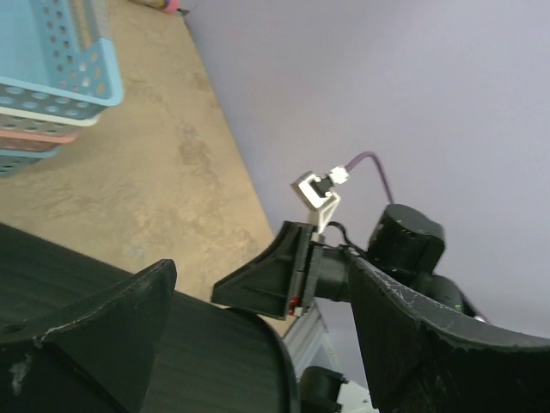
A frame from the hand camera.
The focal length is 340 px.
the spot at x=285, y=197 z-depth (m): 0.771
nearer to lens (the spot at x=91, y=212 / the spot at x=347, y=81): spot at x=91, y=212
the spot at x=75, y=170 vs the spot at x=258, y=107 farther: spot at x=258, y=107
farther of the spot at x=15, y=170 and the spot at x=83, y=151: spot at x=83, y=151
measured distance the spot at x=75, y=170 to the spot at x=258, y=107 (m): 0.427
